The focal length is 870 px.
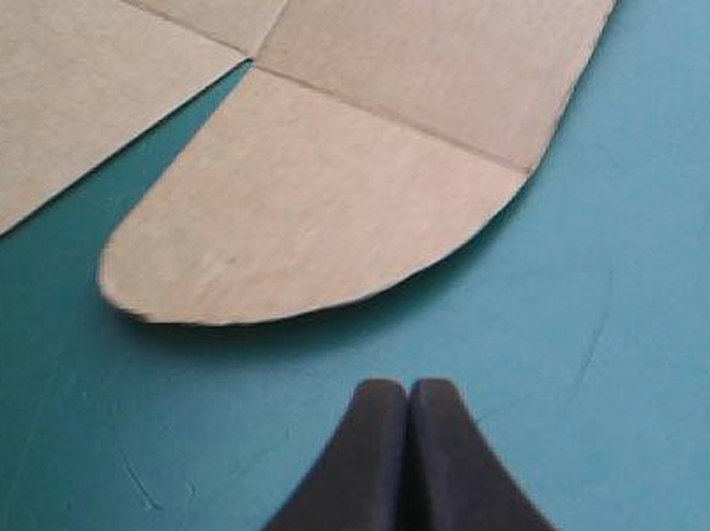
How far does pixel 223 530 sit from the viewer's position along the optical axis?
0.223 m

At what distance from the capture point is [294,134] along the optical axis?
10.31 inches

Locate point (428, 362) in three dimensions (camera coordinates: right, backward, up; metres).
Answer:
(0.020, -0.238, -0.026)

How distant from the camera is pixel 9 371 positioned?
0.239 m

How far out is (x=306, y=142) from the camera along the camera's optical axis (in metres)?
0.261

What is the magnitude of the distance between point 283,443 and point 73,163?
0.104 m

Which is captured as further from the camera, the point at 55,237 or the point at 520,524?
the point at 55,237

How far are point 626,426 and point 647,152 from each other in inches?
3.39

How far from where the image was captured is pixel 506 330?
0.795ft

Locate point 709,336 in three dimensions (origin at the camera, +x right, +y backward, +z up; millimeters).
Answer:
(99, -242, -20)

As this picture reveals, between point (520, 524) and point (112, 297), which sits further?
point (112, 297)

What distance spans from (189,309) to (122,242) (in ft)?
0.094

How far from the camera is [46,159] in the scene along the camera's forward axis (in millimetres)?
261

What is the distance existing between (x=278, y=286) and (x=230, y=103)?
62 mm

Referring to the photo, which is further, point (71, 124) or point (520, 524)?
point (71, 124)

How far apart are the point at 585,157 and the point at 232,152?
10.7 cm

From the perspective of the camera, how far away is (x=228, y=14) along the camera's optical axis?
279mm

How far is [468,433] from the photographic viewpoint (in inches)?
4.02

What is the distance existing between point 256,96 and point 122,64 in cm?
4.3

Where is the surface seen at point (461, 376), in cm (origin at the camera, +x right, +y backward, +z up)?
(2.9, -23.7, -3.0)

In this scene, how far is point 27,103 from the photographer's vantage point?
26.8 cm
